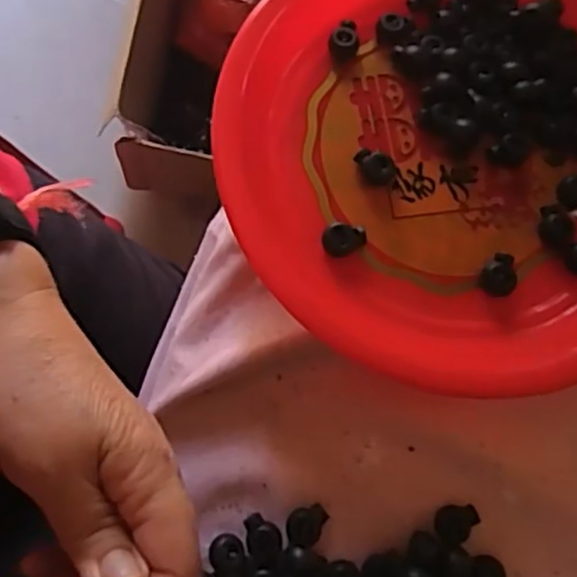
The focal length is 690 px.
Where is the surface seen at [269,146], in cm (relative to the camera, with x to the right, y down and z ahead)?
(-1.0, -7.6, 36.5)

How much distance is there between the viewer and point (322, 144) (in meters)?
0.379

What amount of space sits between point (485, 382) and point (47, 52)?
798mm

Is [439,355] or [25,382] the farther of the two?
[439,355]

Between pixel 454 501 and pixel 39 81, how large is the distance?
2.558ft

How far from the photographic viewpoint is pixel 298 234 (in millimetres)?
358

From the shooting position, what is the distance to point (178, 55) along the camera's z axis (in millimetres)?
847

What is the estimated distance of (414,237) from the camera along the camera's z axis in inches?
14.64

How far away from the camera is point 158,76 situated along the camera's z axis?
0.881 metres

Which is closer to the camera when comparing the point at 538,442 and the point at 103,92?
the point at 538,442

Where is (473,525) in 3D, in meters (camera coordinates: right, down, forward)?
(0.094, 0.118, 0.376)

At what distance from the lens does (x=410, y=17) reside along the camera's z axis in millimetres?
395

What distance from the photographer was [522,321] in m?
0.368

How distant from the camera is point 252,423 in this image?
38.7 centimetres

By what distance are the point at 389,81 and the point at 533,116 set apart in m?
0.082

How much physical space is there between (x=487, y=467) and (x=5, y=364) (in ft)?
0.816

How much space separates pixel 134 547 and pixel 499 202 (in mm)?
247

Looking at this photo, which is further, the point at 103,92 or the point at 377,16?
the point at 103,92

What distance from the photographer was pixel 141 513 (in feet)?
0.885

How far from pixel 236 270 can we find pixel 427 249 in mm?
105

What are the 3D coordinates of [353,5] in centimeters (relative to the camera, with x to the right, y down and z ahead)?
(3.8, -16.6, 39.0)

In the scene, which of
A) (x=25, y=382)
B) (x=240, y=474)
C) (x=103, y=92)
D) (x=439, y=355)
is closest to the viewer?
(x=25, y=382)

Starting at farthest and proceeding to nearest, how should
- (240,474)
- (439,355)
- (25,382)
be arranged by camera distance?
(240,474), (439,355), (25,382)
